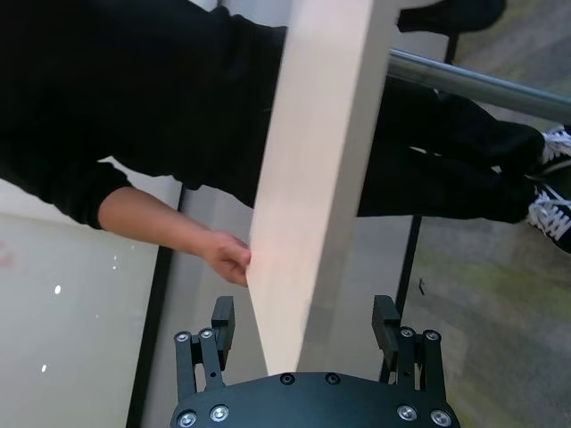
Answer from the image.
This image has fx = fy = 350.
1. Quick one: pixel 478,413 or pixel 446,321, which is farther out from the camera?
pixel 446,321
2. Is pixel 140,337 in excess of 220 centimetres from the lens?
no
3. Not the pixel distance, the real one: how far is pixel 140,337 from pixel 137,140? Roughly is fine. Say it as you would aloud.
one hundred seven centimetres
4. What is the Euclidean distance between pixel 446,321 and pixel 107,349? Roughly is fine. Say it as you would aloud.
one hundred thirty-four centimetres
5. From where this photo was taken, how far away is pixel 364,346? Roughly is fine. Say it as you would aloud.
one hundred seventy-six centimetres
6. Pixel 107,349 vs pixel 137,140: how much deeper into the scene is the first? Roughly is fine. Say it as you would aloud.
seventy-six centimetres
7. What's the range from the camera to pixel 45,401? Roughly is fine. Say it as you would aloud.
one hundred thirty-nine centimetres
